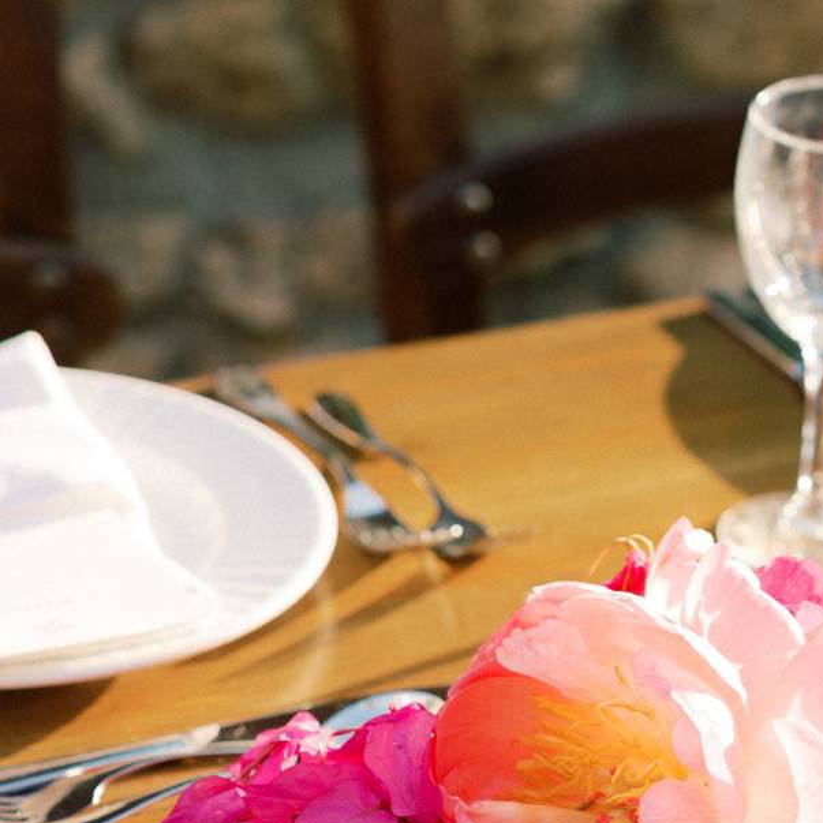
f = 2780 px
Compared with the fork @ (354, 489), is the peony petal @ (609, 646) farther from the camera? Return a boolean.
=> False
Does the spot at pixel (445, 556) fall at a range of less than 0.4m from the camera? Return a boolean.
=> False
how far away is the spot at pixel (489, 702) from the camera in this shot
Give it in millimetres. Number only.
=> 668
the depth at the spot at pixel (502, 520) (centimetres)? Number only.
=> 95.8
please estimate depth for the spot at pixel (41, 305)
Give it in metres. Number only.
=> 1.329
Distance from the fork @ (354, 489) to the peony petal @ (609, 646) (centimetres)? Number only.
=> 31.7
